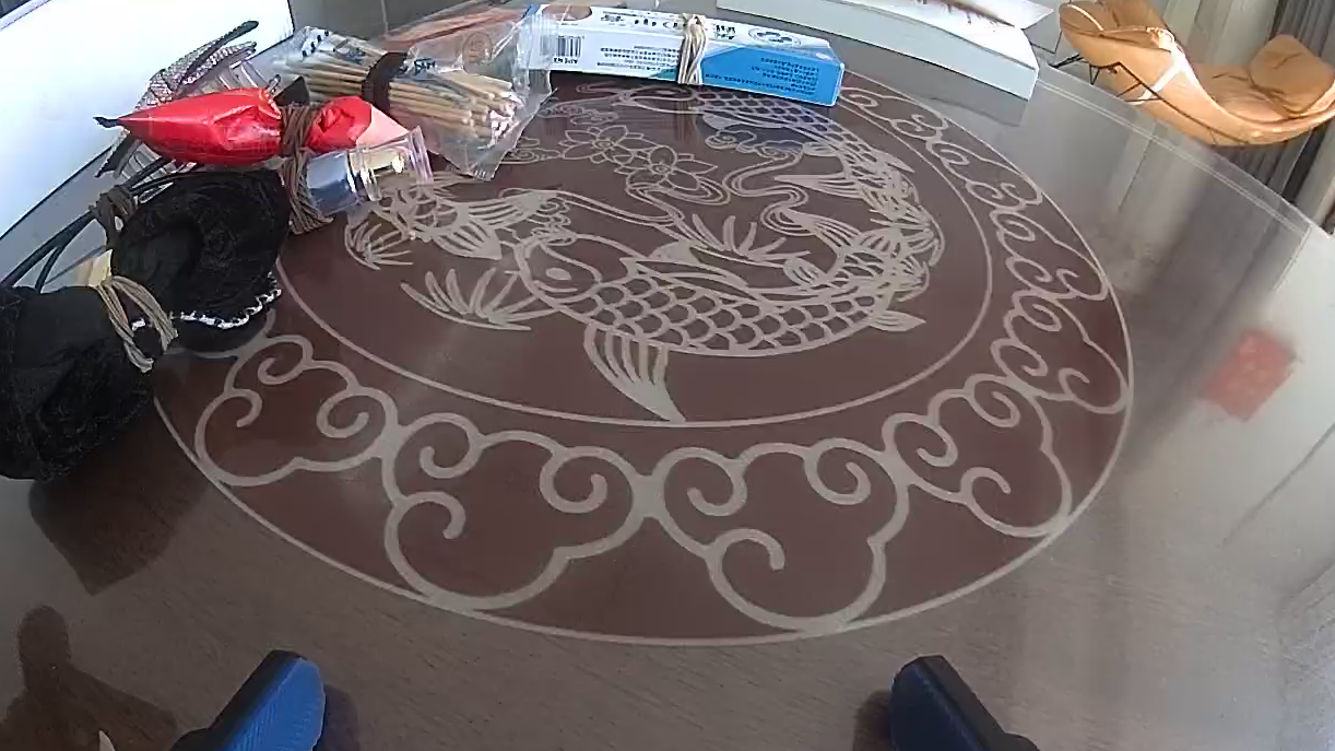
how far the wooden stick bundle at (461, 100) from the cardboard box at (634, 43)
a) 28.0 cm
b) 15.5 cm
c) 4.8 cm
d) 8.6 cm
d) 8.6 cm
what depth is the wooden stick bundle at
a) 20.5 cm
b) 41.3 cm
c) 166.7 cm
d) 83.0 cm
a) 20.5 cm
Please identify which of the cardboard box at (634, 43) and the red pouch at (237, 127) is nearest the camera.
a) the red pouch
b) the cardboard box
a) the red pouch
